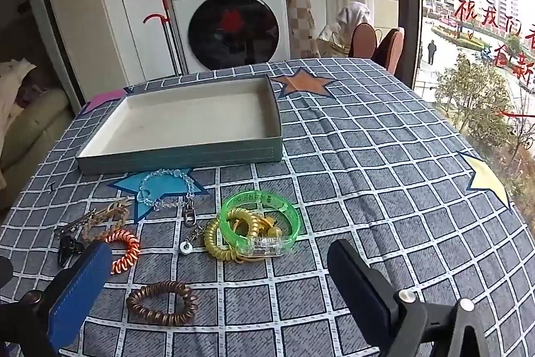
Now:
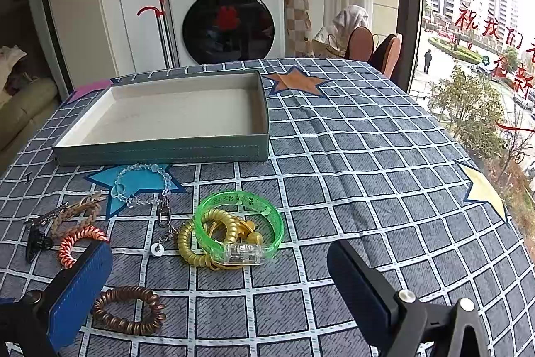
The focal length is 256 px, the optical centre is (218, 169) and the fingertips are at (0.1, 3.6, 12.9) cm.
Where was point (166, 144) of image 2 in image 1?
[186, 150]
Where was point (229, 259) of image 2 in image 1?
[253, 252]
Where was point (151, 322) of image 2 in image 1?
[185, 313]
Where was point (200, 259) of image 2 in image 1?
[227, 254]
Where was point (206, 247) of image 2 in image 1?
[231, 242]
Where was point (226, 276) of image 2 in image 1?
[250, 268]
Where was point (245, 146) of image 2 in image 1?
[261, 149]
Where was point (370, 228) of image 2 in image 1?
[379, 218]
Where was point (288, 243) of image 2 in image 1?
[304, 235]
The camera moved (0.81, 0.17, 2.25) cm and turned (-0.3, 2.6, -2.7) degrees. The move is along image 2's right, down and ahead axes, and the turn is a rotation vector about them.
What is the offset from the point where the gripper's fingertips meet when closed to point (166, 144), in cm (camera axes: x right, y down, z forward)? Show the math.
Match in image 1: (186, 150)
Lens distortion: small
Without the rotation = (186, 150) rotated by (0.3, -2.6, 2.7) degrees = (175, 147)
Parallax in x = 175 - 166 = 9 px, too small to triangulate
Depth by eye ≈ 28.0 cm
Right of the camera = (x - centre x) · depth / focal length = (166 - 218) · 28.0 / 256 = -5.7 cm
Down from the camera = (y - centre y) · depth / focal length = (144 - 169) · 28.0 / 256 = -2.7 cm
From the fingertips = (right, down, depth) - fingertips = (-5.7, -2.7, 28.0) - (0.1, 3.6, 12.9) = (-5.8, -6.3, 15.1) cm
If I closed now, would that point be between the fingertips? no
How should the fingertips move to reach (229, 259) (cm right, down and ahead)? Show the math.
Match in image 1: (253, 252)
Lens distortion: small
Without the rotation = (253, 252) rotated by (0.3, -2.6, 2.7) degrees = (237, 251)
Parallax in x = 237 - 229 = 8 px, too small to triangulate
Depth by eye ≈ 18.3 cm
Right of the camera ≈ 0.8 cm
Down from the camera ≈ 6.8 cm
From the fingertips = (right, down, depth) - fingertips = (0.8, 6.8, 18.3) - (0.1, 3.6, 12.9) = (0.7, 3.2, 5.4) cm
If I closed now, would that point be between the fingertips? no
